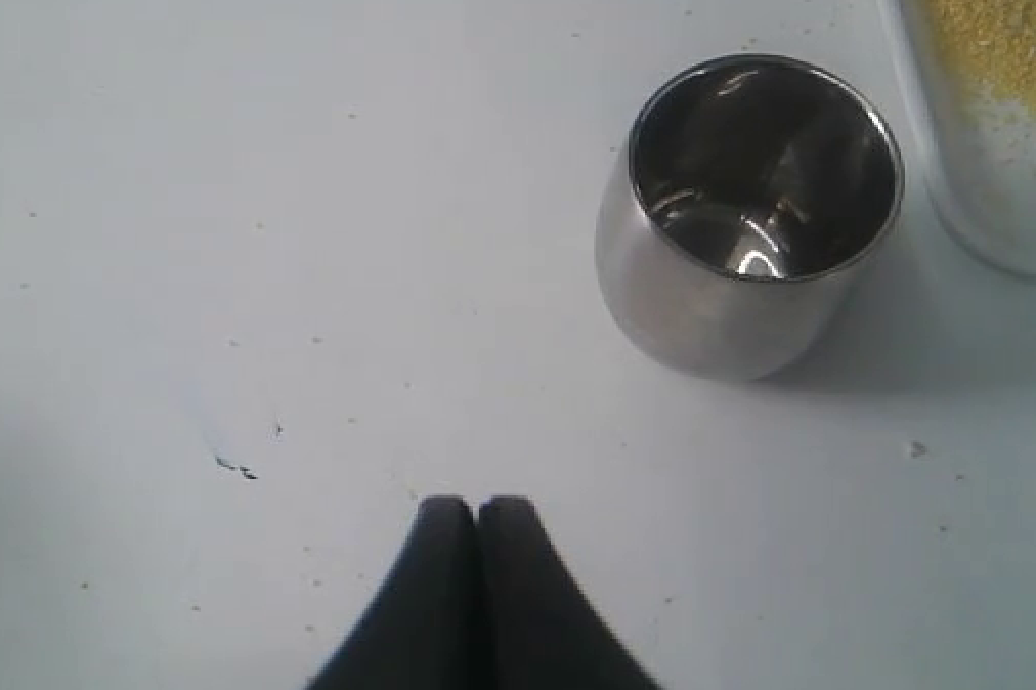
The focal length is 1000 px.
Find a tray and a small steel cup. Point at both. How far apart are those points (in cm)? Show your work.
Tray: pixel (1024, 193), depth ~ 33.2 cm
Small steel cup: pixel (756, 189), depth ~ 30.3 cm
Difference across the image ~ 9.6 cm
Depth difference = 33.2 - 30.3 = 2.9 cm
Total distance = sqrt(difference across the image**2 + depth difference**2) = sqrt(9.6**2 + 2.9**2) = 10.0 cm
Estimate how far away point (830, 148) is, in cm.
27.2
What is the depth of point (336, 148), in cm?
34.8
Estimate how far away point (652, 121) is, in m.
0.265
